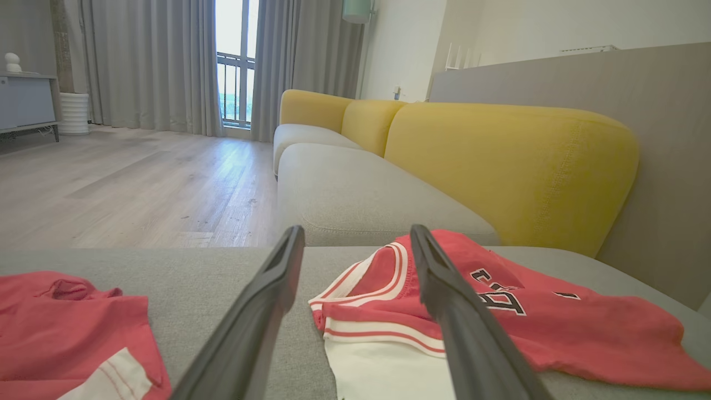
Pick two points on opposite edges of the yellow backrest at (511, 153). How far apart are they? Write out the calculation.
True size: about 40.8 cm
Edges: (500, 237), (518, 106)
Size in pixels = sqrt((518 - 500)^2 + (237 - 106)^2) = 132 px
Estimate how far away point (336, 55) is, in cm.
326.4
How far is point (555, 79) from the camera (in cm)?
97.7
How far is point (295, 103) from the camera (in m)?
2.563
